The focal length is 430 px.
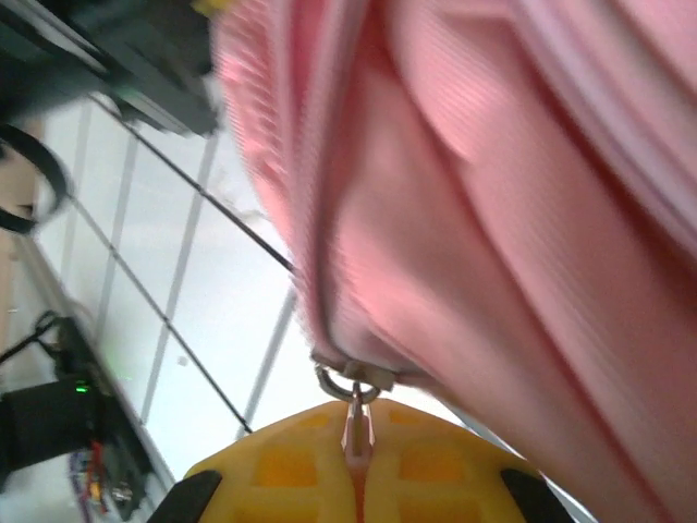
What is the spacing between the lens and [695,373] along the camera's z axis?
0.056 meters

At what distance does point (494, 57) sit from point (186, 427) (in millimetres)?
294

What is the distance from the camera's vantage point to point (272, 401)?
0.226 meters

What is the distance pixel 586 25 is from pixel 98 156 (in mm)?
392

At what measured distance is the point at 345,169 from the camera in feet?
0.224

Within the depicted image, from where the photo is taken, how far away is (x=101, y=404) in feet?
1.209

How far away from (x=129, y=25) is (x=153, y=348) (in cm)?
26.7

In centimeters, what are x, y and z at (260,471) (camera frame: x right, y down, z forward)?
(-1.4, 3.2, 6.6)

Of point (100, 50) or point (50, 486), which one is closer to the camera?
point (100, 50)

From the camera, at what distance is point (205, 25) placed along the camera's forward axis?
11.1cm

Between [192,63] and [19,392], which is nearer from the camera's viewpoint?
[192,63]

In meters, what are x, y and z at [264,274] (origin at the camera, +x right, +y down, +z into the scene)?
(-0.044, 0.004, 0.225)

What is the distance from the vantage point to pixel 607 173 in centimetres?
6.4

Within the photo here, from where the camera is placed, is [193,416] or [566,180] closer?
[566,180]

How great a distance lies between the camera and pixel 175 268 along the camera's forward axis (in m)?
0.286

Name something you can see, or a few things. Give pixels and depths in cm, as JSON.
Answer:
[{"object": "pink fabric", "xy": [467, 217], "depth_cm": 6.6}]

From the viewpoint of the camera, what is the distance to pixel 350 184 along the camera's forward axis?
6.8cm

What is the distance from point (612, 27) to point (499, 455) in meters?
0.068
